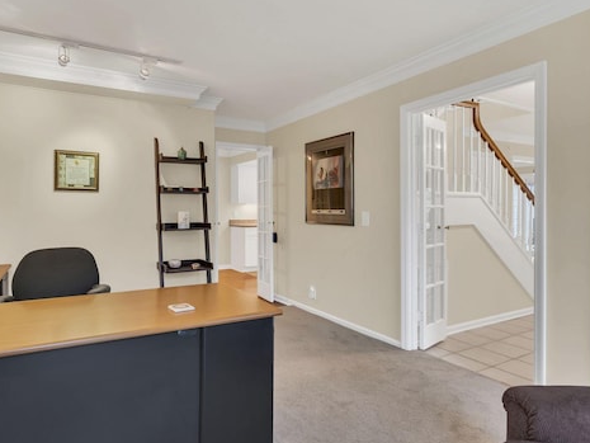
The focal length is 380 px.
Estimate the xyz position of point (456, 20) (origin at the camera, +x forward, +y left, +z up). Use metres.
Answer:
(2.60, -1.03, 1.31)

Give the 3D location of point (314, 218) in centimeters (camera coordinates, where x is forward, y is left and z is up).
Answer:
(445, -20, 3)

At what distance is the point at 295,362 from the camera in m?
3.13

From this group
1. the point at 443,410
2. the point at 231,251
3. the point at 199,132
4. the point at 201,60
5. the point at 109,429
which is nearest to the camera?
the point at 109,429

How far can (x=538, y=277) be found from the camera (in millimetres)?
2527

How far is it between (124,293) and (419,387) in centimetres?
207

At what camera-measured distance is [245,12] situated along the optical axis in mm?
2349

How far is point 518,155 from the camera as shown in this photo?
6490 millimetres

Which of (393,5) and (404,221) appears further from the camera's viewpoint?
(404,221)

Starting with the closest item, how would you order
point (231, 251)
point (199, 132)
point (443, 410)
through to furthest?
point (443, 410) → point (199, 132) → point (231, 251)

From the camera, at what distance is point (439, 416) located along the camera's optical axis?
240 cm

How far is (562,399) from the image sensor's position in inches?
53.2

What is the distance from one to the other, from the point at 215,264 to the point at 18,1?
2.93 meters

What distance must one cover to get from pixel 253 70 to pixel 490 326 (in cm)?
353

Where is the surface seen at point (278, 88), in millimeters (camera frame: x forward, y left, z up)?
(3824, 179, 1335)

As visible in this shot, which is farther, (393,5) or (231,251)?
(231,251)

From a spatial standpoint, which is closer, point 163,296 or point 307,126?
point 163,296

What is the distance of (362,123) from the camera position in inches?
149

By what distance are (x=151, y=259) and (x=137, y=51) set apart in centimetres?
199

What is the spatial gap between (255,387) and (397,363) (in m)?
1.66

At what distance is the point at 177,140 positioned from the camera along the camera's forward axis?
155 inches

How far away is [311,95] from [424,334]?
8.49 ft

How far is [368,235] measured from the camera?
377 cm
